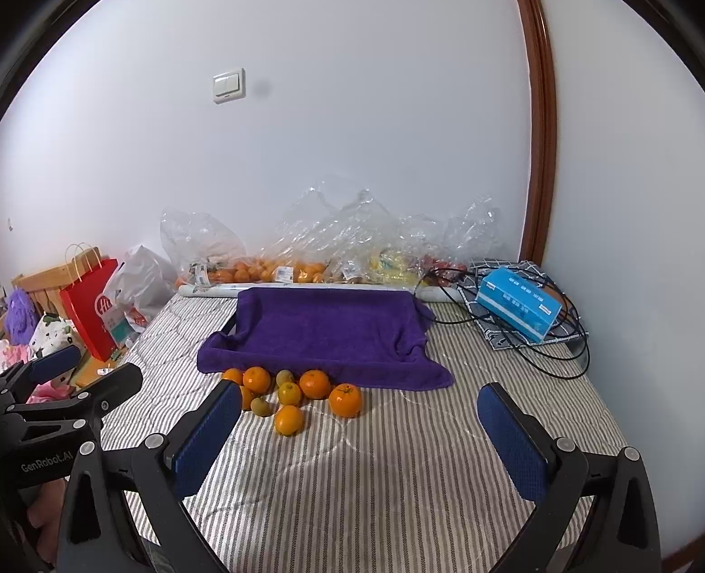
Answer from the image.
closest between the spot at pixel 213,245 and the spot at pixel 451,396	the spot at pixel 451,396
depth to the spot at pixel 274,353	17.3 inches
nearest pick (the spot at pixel 313,434, the spot at pixel 483,483)	the spot at pixel 483,483
the spot at pixel 466,148 range from camera	23.0 inches
Distance (the spot at pixel 313,434, the spot at pixel 213,245)	18.7 inches
the spot at pixel 147,184 ↔ the spot at pixel 274,353 distance	26.5 inches
the spot at pixel 466,148 ↔ the spot at pixel 451,396 distance	22.3 inches
